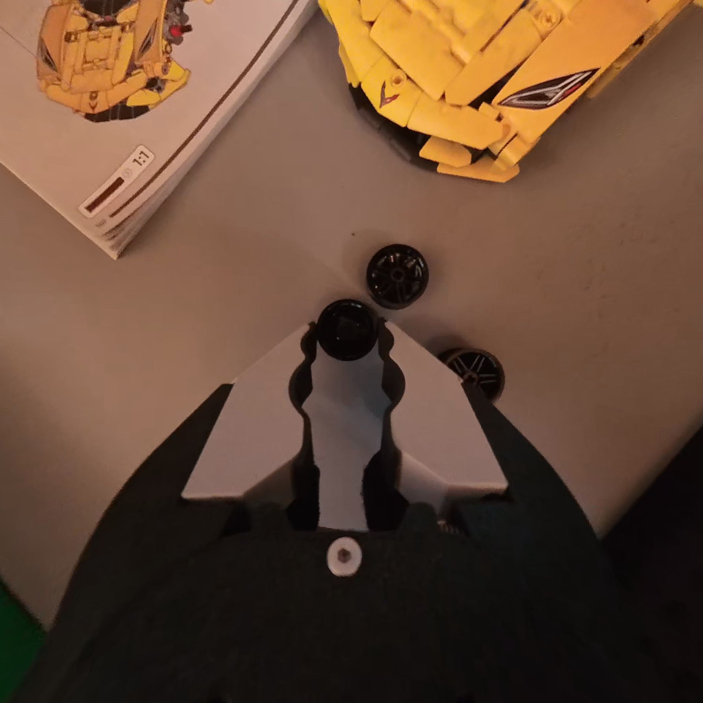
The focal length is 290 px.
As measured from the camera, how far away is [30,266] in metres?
0.16

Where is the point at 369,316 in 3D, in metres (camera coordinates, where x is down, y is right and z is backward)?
(-0.017, 0.009, -0.147)

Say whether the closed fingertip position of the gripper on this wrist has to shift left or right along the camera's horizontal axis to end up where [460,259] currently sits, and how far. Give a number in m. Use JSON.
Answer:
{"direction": "right", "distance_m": 0.058}

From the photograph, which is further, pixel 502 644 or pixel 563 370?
pixel 563 370

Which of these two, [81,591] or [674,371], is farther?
[674,371]

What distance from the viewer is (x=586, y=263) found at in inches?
6.11

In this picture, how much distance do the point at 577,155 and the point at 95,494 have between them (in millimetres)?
321

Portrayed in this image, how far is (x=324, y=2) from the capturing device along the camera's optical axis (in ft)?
0.43

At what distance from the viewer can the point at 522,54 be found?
11.4 centimetres

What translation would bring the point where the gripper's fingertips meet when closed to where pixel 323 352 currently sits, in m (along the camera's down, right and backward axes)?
(0.015, -0.015, -0.009)

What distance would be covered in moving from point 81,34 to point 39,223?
0.10 metres

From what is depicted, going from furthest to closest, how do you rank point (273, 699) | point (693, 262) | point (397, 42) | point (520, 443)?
1. point (693, 262)
2. point (397, 42)
3. point (520, 443)
4. point (273, 699)

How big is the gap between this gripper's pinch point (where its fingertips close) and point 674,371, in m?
0.17

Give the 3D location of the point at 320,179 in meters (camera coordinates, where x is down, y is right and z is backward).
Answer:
(-0.092, -0.017, -0.158)

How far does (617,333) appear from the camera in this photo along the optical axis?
15.6cm

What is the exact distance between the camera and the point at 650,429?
15.6cm

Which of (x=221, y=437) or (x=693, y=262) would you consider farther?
(x=693, y=262)

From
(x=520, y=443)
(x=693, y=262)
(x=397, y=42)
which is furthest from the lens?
(x=693, y=262)

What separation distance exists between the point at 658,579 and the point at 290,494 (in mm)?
193

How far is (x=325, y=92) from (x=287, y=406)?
16.9cm

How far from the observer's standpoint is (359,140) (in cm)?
15.7

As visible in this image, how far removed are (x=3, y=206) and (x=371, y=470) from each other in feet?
0.82

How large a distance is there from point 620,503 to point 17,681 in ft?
1.06

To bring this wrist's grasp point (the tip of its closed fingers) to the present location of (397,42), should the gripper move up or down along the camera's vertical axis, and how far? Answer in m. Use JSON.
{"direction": "up", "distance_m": 0.111}

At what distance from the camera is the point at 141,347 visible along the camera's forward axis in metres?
0.16

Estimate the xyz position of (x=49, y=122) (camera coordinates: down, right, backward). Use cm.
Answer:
(-12.1, -15.9, -15.6)

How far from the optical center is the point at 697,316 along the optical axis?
0.15 m
